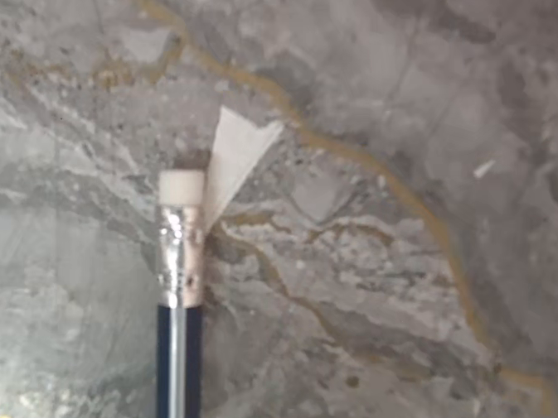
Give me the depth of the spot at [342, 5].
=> approximately 9.0cm
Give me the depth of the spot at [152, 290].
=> approximately 8.8cm
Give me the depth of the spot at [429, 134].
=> approximately 9.3cm
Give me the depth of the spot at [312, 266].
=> approximately 9.1cm
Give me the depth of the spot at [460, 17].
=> approximately 9.2cm
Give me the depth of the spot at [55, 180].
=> approximately 8.6cm
